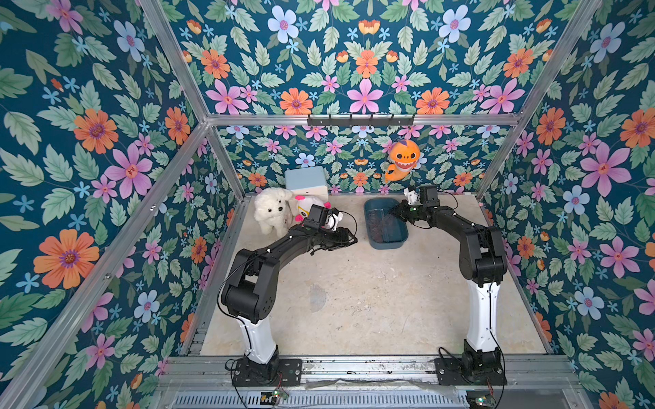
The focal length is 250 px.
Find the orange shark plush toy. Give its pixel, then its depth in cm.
(405, 154), 98.6 cm
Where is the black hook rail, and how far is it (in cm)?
(371, 122), 93.9 cm
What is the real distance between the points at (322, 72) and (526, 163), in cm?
82.1
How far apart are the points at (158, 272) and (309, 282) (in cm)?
47.5
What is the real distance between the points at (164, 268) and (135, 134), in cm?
40.1
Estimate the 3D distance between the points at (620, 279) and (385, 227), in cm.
70.8
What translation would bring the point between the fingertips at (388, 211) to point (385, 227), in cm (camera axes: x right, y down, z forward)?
-0.6, 7.2, 4.5
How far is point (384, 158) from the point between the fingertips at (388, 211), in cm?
24.3
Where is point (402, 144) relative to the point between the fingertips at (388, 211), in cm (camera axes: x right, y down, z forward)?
4.0, -25.9, -7.3
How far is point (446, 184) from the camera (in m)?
1.226
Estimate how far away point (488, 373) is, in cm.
68.7
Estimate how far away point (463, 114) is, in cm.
95.1
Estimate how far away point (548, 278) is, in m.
0.859
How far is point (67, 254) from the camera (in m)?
0.507
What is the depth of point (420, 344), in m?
0.809
